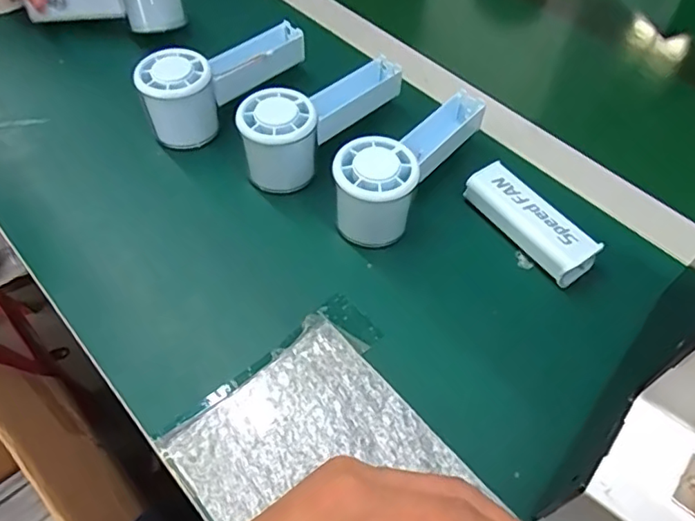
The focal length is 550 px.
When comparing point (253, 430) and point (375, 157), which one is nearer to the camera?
point (253, 430)

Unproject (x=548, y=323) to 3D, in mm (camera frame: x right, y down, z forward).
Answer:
(143, 44, 392)

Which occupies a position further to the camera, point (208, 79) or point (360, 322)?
point (208, 79)

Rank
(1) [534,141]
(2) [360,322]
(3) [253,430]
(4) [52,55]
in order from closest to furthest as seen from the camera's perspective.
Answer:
(3) [253,430] < (2) [360,322] < (1) [534,141] < (4) [52,55]

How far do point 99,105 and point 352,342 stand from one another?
299mm

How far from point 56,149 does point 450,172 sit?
1.052 feet

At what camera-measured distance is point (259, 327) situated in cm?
49.0

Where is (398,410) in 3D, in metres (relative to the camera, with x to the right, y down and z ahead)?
(0.031, 0.089, 0.328)

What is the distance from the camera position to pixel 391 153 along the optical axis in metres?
0.378

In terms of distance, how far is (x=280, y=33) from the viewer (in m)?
0.490

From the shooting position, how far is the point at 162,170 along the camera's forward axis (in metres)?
0.467

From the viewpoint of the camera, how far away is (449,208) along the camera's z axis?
419 millimetres

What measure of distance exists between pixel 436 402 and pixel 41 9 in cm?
50.3

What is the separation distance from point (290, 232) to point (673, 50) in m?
0.931

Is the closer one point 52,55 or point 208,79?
point 208,79

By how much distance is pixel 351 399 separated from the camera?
1.088 feet

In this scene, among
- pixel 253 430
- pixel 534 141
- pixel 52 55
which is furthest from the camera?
pixel 52 55

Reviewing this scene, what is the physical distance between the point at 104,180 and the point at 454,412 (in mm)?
339

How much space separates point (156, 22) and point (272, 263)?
0.874ft

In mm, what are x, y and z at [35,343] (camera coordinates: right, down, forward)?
(-682, 182, 1211)

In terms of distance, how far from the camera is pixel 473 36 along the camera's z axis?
199.6 centimetres

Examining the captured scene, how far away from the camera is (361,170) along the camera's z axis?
369mm

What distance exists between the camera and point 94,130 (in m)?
0.459
